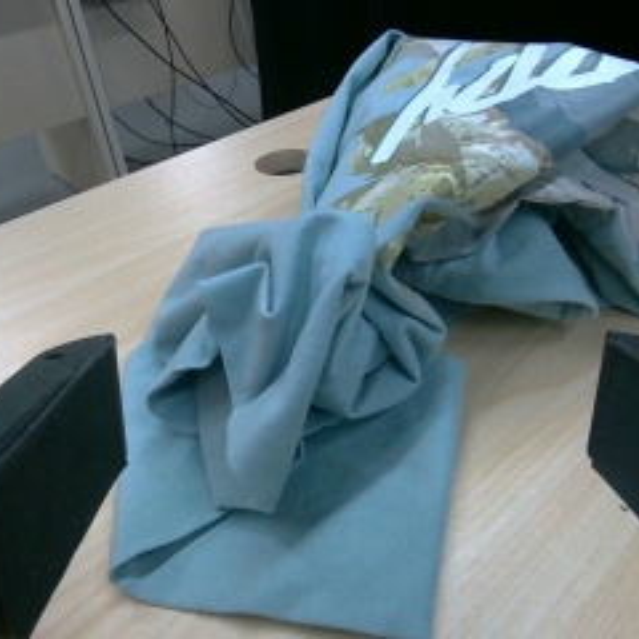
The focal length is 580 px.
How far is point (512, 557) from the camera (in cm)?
19.0
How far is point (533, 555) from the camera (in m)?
0.190
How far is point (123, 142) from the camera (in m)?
2.031
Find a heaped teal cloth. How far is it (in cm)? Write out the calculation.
Position in the image: (517, 163)
Endpoints: (173, 606), (625, 61)
Apparent size = √((625 - 173)² + (606 - 61)²) = 708 px
True size ≈ 24.3 cm
Depth = focal length × true size / apparent size = 580 × 24.3 / 708 = 19.9 cm
